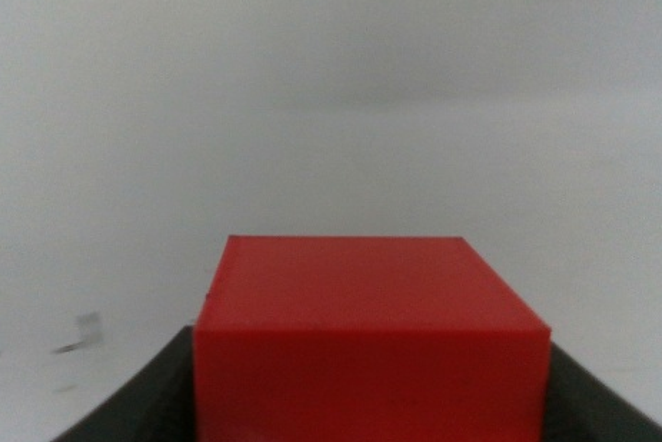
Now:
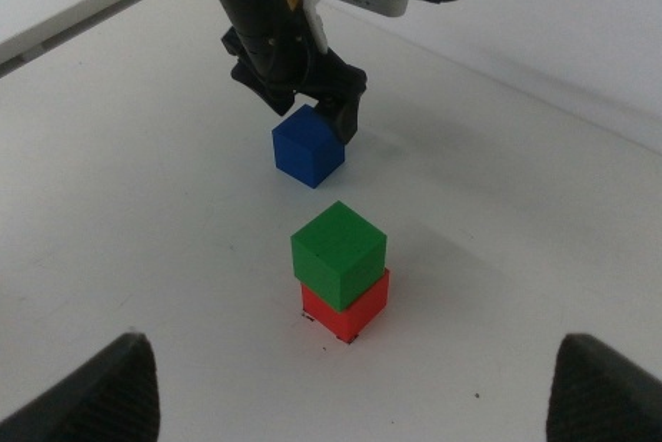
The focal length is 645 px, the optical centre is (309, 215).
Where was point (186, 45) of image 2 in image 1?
out of view
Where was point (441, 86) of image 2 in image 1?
out of view
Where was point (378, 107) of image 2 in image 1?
out of view
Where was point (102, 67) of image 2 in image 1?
out of view
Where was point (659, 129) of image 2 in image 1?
out of view
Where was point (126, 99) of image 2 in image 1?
out of view
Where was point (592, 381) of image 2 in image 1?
on the gripper
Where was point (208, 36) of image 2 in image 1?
out of view
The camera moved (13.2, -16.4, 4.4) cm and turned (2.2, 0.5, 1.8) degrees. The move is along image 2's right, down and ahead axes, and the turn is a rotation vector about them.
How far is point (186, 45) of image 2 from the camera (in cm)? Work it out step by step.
In image 1: out of view, so can't triangulate
Estimated depth ≈ 77.0 cm
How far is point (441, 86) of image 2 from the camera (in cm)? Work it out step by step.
In image 1: out of view, so can't triangulate
Estimated depth ≈ 70.6 cm
